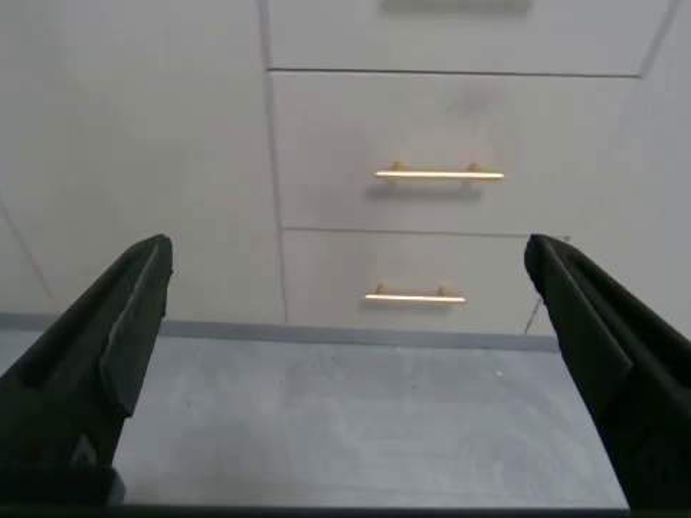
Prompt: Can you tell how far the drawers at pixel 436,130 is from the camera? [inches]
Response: 23.0

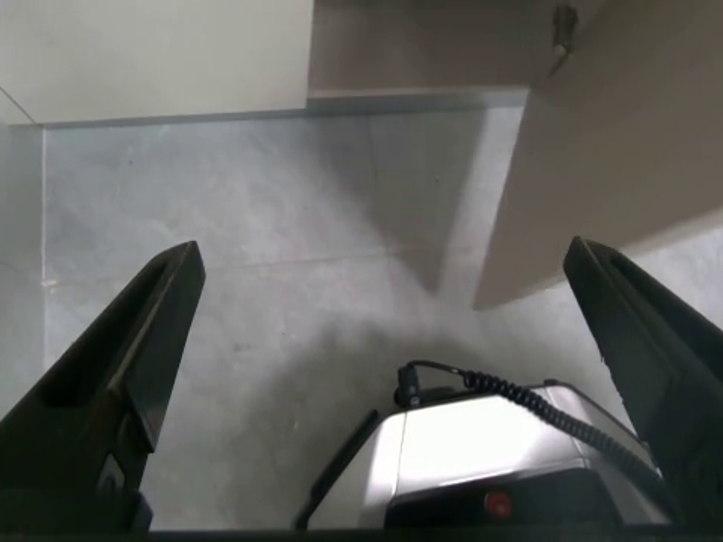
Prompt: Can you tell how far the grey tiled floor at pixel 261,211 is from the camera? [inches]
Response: 33.6

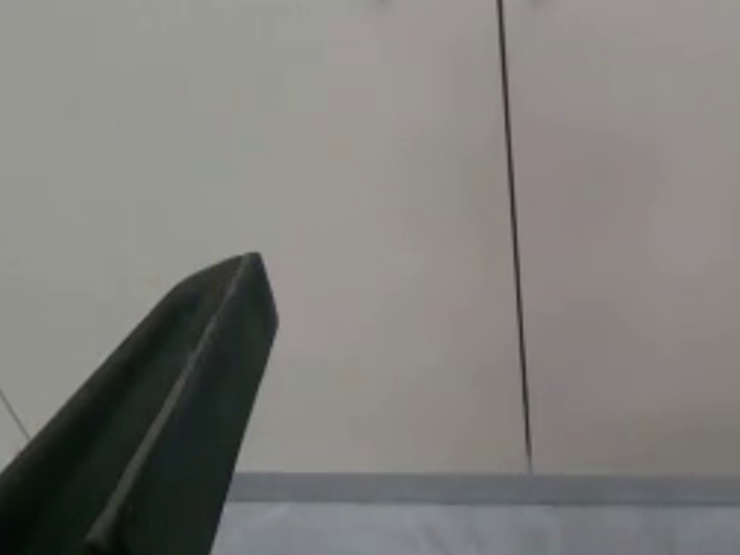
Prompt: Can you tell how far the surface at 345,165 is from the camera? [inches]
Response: 23.3

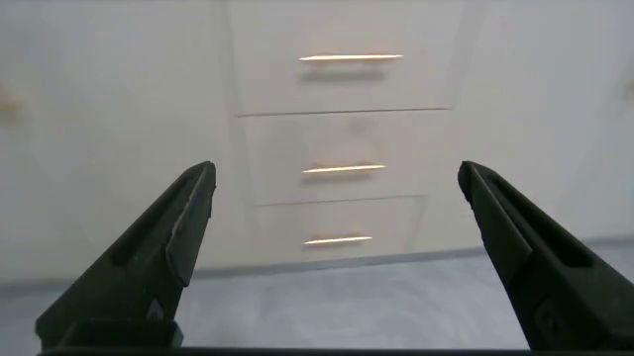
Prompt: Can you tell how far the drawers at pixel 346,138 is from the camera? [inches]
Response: 26.3

